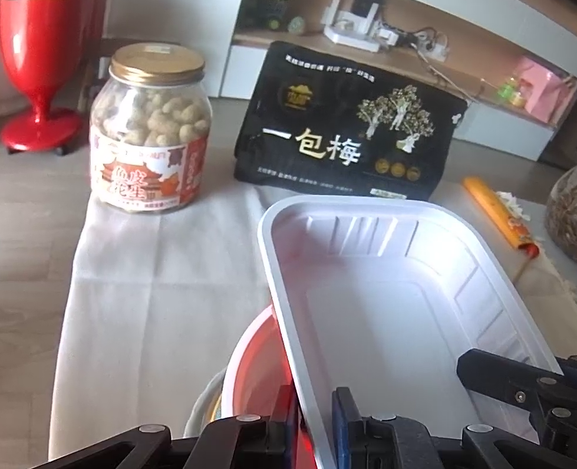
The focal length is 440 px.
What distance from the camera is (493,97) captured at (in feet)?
6.238

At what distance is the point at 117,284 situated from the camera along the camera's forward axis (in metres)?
0.343

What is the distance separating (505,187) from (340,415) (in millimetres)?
1917

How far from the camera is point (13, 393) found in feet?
1.987

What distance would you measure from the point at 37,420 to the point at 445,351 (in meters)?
0.672

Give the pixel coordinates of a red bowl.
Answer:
[260,374]

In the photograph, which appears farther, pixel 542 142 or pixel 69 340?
pixel 542 142

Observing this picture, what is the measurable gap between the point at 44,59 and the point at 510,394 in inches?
46.42

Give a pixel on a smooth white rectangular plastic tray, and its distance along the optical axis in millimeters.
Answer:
[386,291], 206 millimeters

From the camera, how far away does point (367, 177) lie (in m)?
0.500

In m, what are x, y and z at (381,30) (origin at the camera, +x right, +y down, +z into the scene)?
(0.403, -0.935, 1.826)

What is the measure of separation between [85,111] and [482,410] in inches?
56.35

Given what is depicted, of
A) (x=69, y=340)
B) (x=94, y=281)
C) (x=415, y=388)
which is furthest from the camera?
(x=94, y=281)

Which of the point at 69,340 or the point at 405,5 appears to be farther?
the point at 405,5

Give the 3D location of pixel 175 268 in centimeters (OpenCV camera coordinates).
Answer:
(-9.9, 2.8, 37.5)

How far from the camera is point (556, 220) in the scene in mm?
605

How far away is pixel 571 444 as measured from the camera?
106 millimetres

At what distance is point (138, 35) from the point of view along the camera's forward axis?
1.357 meters

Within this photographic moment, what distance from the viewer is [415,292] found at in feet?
0.683
